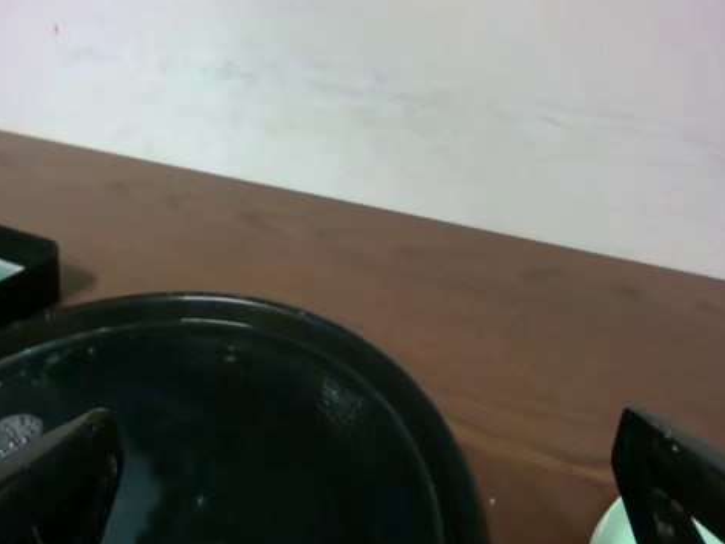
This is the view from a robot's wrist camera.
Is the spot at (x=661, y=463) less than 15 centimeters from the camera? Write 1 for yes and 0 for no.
1

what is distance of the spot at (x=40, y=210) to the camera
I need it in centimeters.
It's 55.2 centimeters away.

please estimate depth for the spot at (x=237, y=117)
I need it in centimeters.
Approximately 64.4 centimeters.

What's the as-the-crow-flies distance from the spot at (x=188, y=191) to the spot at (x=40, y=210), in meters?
Around 0.163 meters, point to point.

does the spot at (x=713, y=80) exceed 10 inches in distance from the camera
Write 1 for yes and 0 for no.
1

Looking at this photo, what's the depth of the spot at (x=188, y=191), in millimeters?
The camera is 629 millimeters from the spot at (x=188, y=191).

